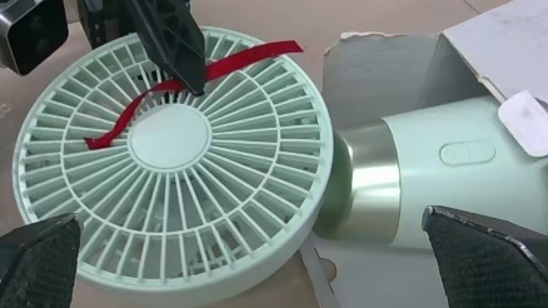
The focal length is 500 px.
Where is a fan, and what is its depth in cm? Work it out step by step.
Position in the image: (200, 199)
Opposite edges: (15, 153), (320, 196)
Size in the image = sqrt((320 - 15)**2 + (196 - 153)**2) = 308 px
Physical size ~ 13.9 cm
Distance from the camera = focal length * physical size / size in the image = 500 * 13.9 / 308 = 22.6 cm
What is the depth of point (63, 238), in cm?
9.0
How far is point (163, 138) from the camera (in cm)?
23.2
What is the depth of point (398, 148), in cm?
22.8
